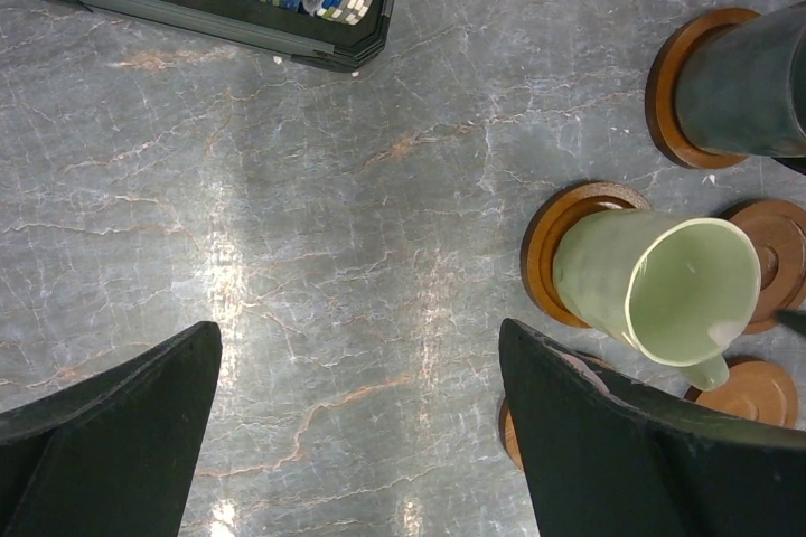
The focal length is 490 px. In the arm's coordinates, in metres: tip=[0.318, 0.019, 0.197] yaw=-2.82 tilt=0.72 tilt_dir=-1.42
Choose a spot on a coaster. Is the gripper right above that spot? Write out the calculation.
Coaster: at (547, 252)
Spot straight below the gripper: (319, 250)
Gap right in the picture ≈ 0.163 m
Gap up in the picture ≈ -0.005 m
Picture right, in the arm's axes = (cos(yaw), sin(yaw)) = (cos(-2.82), sin(-2.82)) = (-0.949, -0.316)
Picture up, in the arm's axes = (-sin(yaw), cos(yaw)) = (0.316, -0.949)
Move = gap right × picture right + gap up × picture up = 0.163 × (-0.949, -0.316) + (-0.005) × (0.316, -0.949) = (-0.156, -0.047) m
New position = tip + move = (0.318, 0.019) + (-0.156, -0.047) = (0.162, -0.028) m
Length of the move = √((-0.156)² + (-0.047)²) = 0.163 m
Lined up (within 0.02 m)? 0.163 ≥ 0.02, so no
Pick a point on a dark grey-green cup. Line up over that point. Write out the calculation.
Dark grey-green cup: at (755, 78)
Spot straight below the gripper: (319, 250)
Gap right in the picture ≈ 0.247 m
Gap up in the picture ≈ 0.103 m
Picture right, in the arm's axes = (cos(yaw), sin(yaw)) = (cos(-2.82), sin(-2.82)) = (-0.949, -0.316)
Picture up, in the arm's axes = (-sin(yaw), cos(yaw)) = (0.316, -0.949)
Move = gap right × picture right + gap up × picture up = 0.247 × (-0.949, -0.316) + 0.103 × (0.316, -0.949) = (-0.202, -0.176) m
New position = tip + move = (0.318, 0.019) + (-0.202, -0.176) = (0.116, -0.157) m
Length of the move = √((-0.202)² + (-0.176)²) = 0.268 m
Already lined up (within 0.02 m)? 0.268 ≥ 0.02, so no
